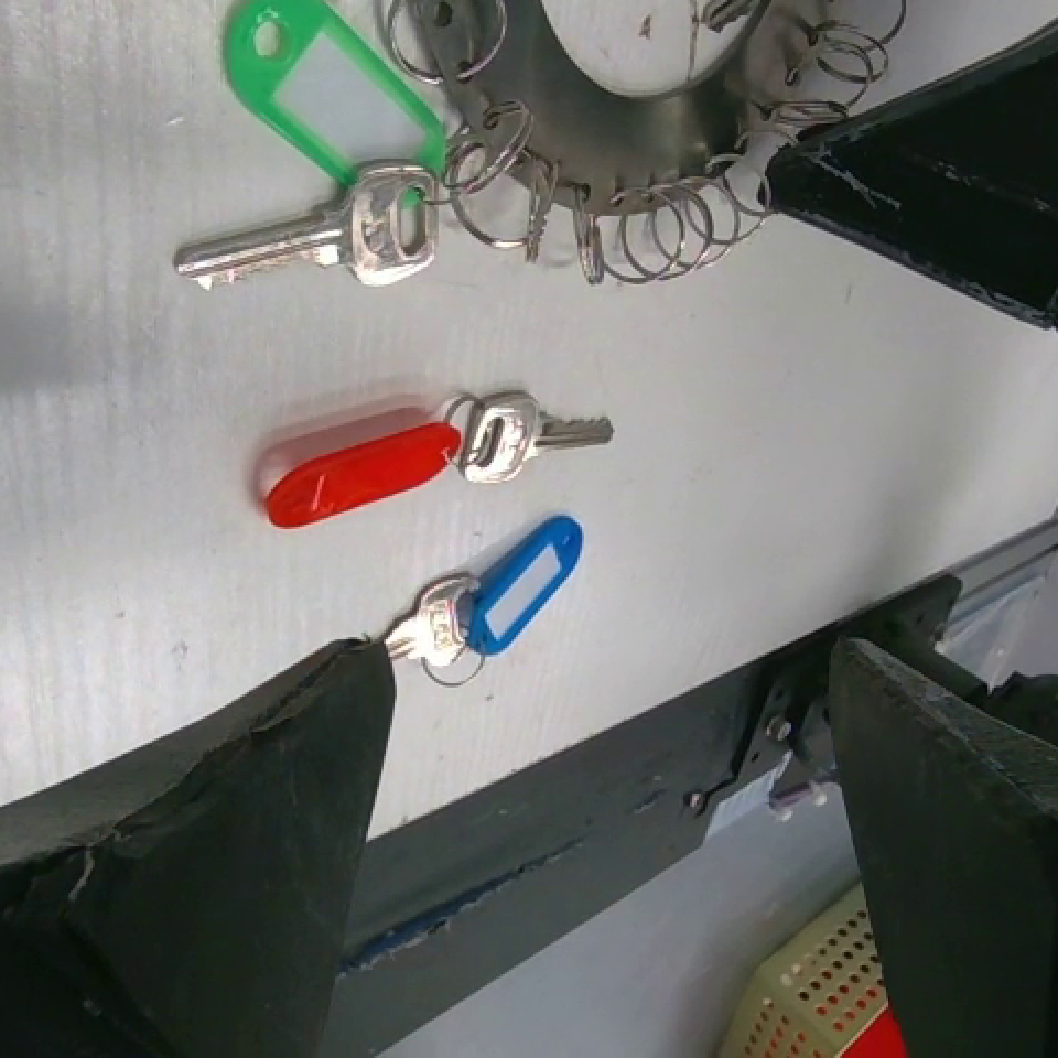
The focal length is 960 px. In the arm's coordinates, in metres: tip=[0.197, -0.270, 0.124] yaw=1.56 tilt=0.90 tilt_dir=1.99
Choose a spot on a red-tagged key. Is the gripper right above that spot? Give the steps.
Red-tagged key: at (371, 472)
Where the gripper would land: (308, 488)
Gap right in the image ≈ 0.015 m
Gap up in the image ≈ -0.002 m
Image right, in the arm's axes = (cos(yaw), sin(yaw)) = (cos(1.56), sin(1.56)) = (0.011, 1.000)
Image up, in the arm's axes = (-sin(yaw), cos(yaw)) = (-1.000, 0.011)
Move = gap right × image right + gap up × image up = 0.015 × (0.011, 1.000) + (-0.002) × (-1.000, 0.011) = (0.002, 0.015) m
Target = tip + move = (0.197, -0.270) + (0.002, 0.015) = (0.199, -0.255) m
Length of the move = √(0.002² + 0.015²) = 0.015 m
Lined up (within 0.02 m)? 0.015 < 0.02, so yes
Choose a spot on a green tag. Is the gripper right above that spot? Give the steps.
Green tag: at (307, 71)
Where the gripper would land: (308, 488)
Gap right in the image ≈ 0.010 m
Gap up in the image ≈ 0.077 m
Image right, in the arm's axes = (cos(yaw), sin(yaw)) = (cos(1.56), sin(1.56)) = (0.011, 1.000)
Image up, in the arm's axes = (-sin(yaw), cos(yaw)) = (-1.000, 0.011)
Move = gap right × image right + gap up × image up = 0.010 × (0.011, 1.000) + 0.077 × (-1.000, 0.011) = (-0.077, 0.011) m
Target = tip + move = (0.197, -0.270) + (-0.077, 0.011) = (0.120, -0.259) m
Length of the move = √((-0.077)² + 0.011²) = 0.078 m
Lined up (within 0.02 m)? 0.078 ≥ 0.02, so no
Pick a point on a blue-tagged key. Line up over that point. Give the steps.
Blue-tagged key: at (534, 571)
Where the gripper would land: (308, 488)
Gap right in the image ≈ 0.065 m
Gap up in the image ≈ -0.053 m
Image right, in the arm's axes = (cos(yaw), sin(yaw)) = (cos(1.56), sin(1.56)) = (0.011, 1.000)
Image up, in the arm's axes = (-sin(yaw), cos(yaw)) = (-1.000, 0.011)
Move = gap right × image right + gap up × image up = 0.065 × (0.011, 1.000) + (-0.053) × (-1.000, 0.011) = (0.054, 0.064) m
Target = tip + move = (0.197, -0.270) + (0.054, 0.064) = (0.251, -0.206) m
Length of the move = √(0.054² + 0.064²) = 0.084 m
Lined up before moving (within 0.02 m)? 0.084 ≥ 0.02, so no
